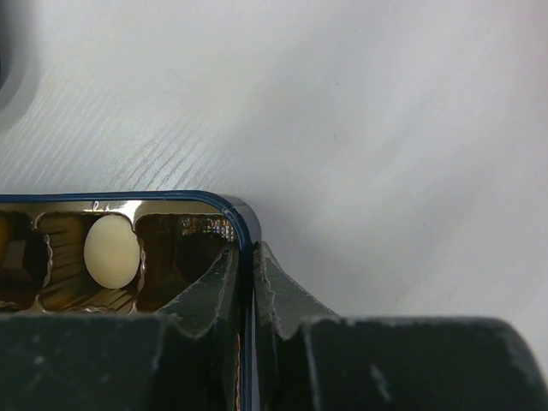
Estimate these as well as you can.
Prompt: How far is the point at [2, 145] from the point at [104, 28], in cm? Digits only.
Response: 8.7

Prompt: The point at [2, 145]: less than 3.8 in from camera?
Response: No.

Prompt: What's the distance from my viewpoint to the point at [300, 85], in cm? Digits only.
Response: 19.1

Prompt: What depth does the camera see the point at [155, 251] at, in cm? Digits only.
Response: 16.2

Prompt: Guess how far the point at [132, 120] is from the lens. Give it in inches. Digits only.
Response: 7.7

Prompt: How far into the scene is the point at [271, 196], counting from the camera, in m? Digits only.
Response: 0.192

